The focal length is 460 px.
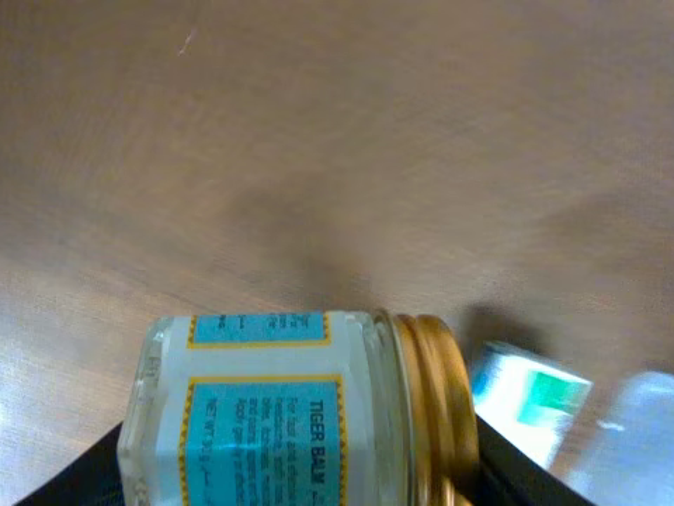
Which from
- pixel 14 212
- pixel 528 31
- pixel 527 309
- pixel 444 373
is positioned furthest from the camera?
pixel 527 309

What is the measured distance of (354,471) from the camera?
0.073m

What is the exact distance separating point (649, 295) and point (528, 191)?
108mm

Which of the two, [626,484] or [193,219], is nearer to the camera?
[193,219]

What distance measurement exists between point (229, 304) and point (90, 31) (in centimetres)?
17.0

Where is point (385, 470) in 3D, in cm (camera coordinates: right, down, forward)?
(0.8, 3.6, 7.5)

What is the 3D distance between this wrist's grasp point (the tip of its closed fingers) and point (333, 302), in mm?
183

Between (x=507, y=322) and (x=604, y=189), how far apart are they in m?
0.101

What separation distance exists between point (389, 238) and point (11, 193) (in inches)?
8.63

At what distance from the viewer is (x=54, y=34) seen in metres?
0.237

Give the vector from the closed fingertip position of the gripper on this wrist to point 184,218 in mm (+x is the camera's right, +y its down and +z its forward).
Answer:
(-81, -54, 164)

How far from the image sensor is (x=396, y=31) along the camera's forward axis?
0.856ft

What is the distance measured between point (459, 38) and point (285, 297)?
0.181m

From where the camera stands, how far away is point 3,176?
0.243m

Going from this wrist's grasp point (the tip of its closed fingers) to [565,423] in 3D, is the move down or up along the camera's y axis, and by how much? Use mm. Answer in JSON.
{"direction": "down", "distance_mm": 79}

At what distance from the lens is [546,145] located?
28.1 cm

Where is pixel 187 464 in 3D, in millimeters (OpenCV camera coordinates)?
(-23, 33, 69)

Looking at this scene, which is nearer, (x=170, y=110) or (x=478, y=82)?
(x=170, y=110)

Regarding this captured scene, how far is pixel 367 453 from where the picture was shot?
7.4 cm

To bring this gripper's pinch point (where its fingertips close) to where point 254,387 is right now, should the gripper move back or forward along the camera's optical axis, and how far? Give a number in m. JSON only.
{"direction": "back", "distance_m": 0.017}

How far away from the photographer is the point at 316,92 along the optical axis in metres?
0.260

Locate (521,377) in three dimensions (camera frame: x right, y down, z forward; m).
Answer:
(0.105, 0.071, 0.267)

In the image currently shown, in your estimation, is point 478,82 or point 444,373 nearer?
point 444,373

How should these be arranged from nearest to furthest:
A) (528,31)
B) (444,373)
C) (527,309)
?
(444,373) → (528,31) → (527,309)

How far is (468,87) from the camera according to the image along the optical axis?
0.888 feet

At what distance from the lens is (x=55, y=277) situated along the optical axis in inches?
10.00

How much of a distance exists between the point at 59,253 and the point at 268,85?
0.508 ft
